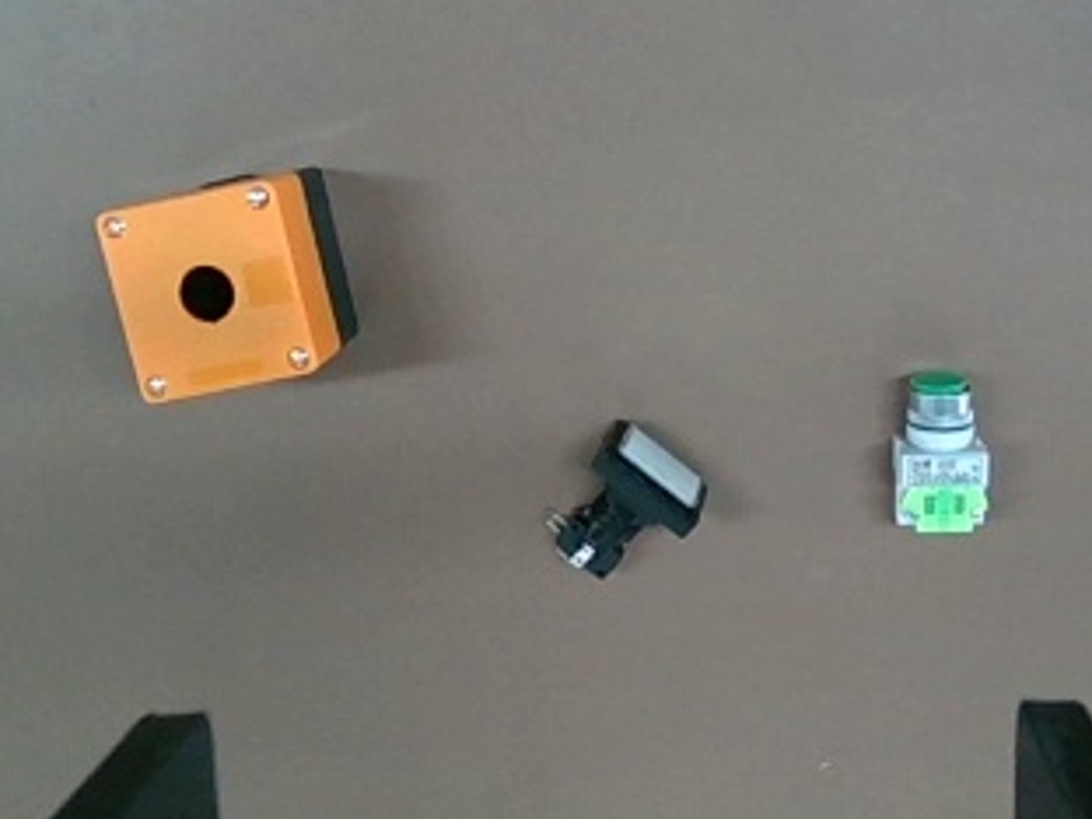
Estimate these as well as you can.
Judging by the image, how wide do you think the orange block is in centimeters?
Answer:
8.7cm
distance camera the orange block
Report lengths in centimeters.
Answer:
52.5cm
